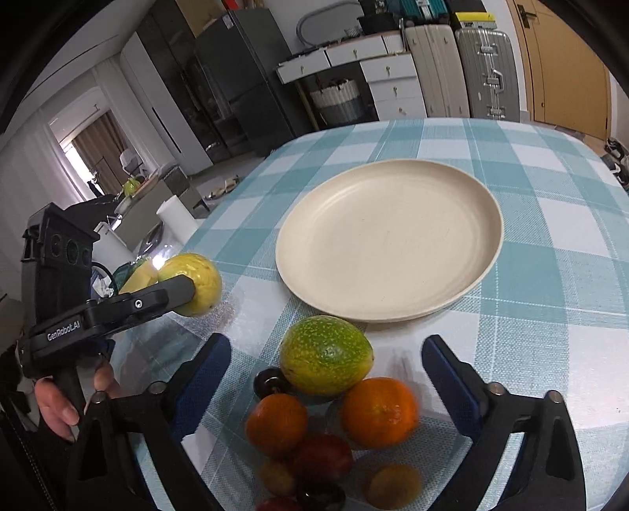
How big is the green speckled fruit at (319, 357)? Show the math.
Actual span ≈ 4.9 cm
Edge pixels: (287, 380), (360, 330)
Span in pixels = sqrt((360 - 287)^2 + (380 - 330)^2) = 88 px
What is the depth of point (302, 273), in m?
0.207
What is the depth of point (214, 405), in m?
0.162
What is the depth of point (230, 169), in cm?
230.3
